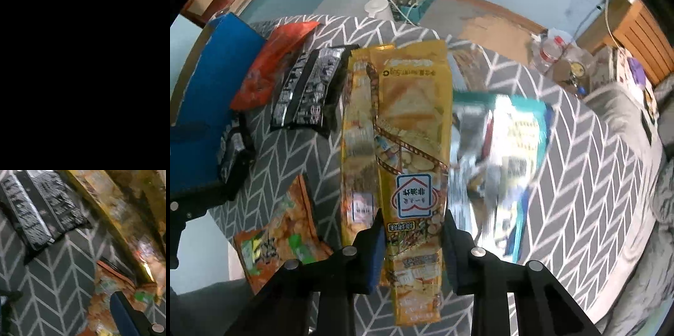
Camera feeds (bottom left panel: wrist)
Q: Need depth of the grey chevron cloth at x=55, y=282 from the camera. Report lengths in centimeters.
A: 20.6cm
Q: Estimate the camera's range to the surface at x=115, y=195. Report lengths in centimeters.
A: 19.9cm
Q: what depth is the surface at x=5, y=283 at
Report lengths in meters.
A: 0.191m
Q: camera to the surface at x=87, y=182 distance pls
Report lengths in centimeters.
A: 19.0cm
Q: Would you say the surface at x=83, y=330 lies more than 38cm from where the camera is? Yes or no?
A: no
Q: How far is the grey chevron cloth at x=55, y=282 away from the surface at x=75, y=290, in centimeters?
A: 2.6cm
